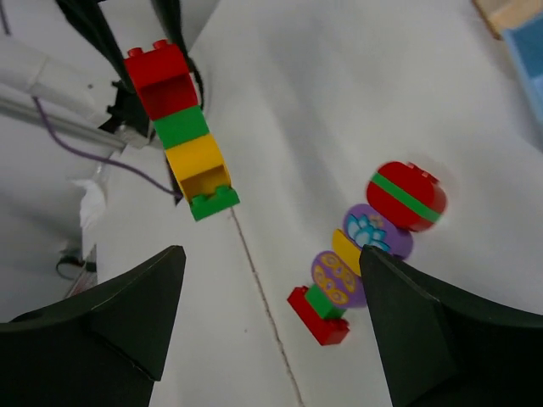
How wide do my fingers need to spread to hold the green lego seen at [183, 126]? No need to be exact.
2 cm.
Find the distance between the green lego seen at [183, 126] and the light blue bin seen at [524, 38].
1) 44 cm
2) 12 cm
3) 7 cm
4) 23 cm
4
How far does the green lego seen at [183, 126] extend at its longest? No need to be exact.
3 cm.
Estimate the camera's range to the light blue bin seen at [524, 38].
1) 12 cm
2) 22 cm
2
